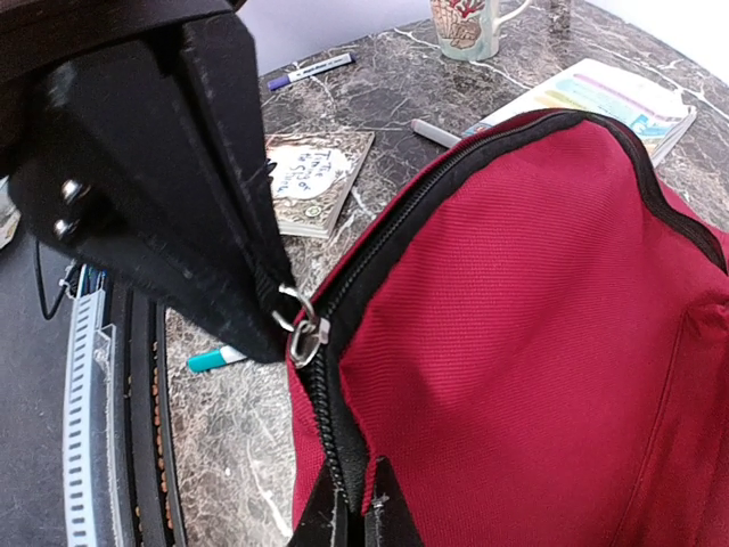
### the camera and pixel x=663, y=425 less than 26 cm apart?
yes

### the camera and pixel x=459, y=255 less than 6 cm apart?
no

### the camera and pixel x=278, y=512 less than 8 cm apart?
no

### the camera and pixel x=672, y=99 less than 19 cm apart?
no

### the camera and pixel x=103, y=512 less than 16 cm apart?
no

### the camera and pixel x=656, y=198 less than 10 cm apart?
no

